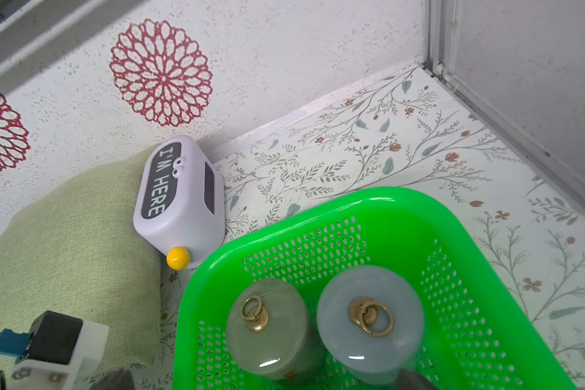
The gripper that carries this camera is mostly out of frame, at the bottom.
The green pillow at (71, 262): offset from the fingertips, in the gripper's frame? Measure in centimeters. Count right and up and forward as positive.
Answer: [-26.4, -12.2, 26.0]
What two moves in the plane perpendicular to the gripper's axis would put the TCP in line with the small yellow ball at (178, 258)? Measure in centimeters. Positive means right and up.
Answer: [-11.9, -12.0]
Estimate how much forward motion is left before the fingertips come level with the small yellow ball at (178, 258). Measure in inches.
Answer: 10.4
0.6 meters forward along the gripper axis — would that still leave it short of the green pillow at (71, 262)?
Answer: No
